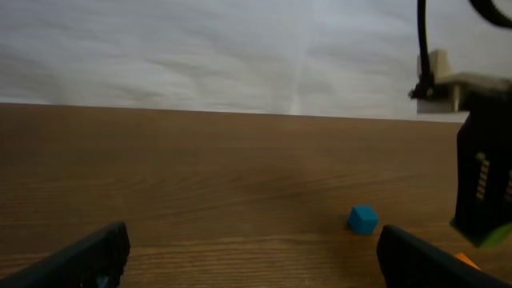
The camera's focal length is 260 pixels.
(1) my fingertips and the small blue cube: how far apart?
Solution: 28.8 centimetres
